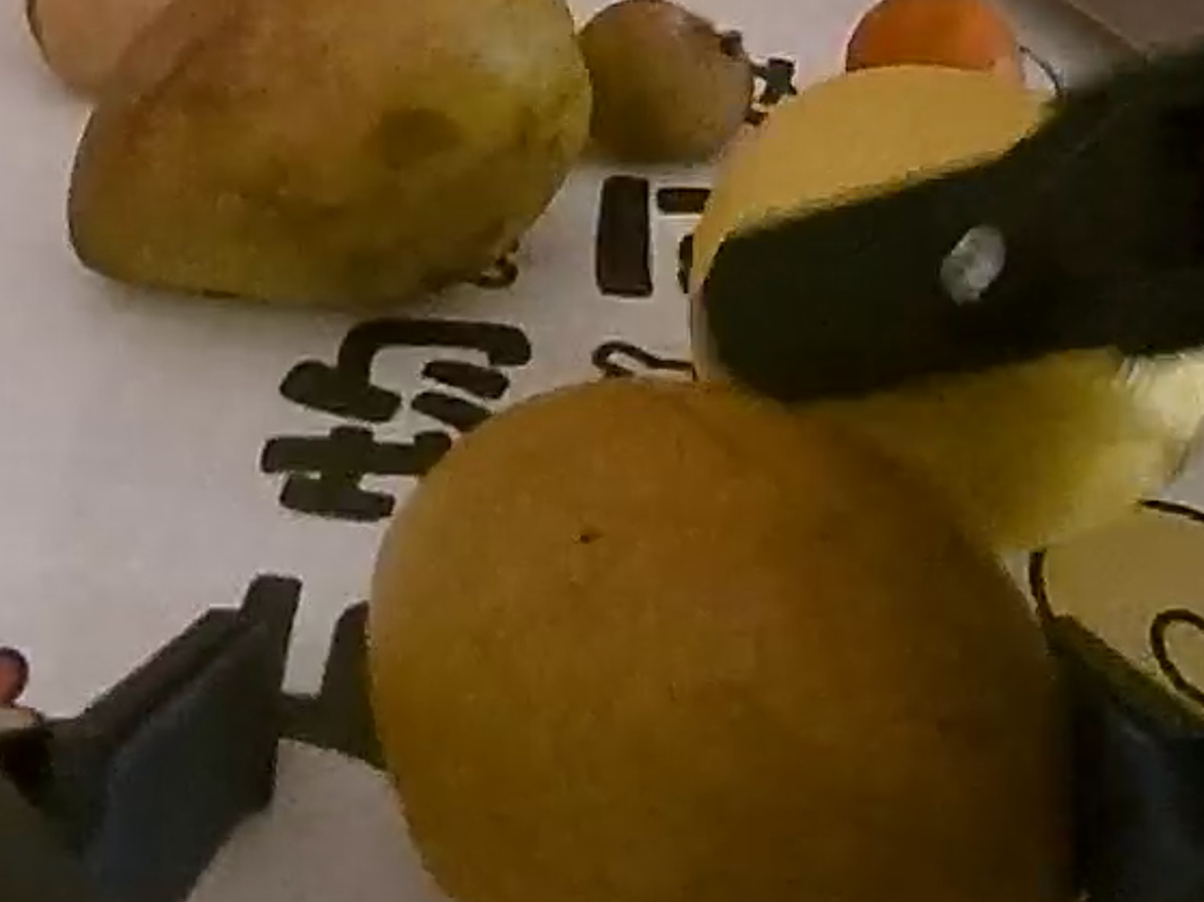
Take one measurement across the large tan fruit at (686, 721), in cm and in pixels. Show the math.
Physical size: about 5.4 cm
Endpoints: (378, 721), (1062, 721)
Apparent size = 1062 - 378 = 684 px
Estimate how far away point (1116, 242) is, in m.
0.110
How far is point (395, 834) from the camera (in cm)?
15.6
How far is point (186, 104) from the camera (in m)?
0.201
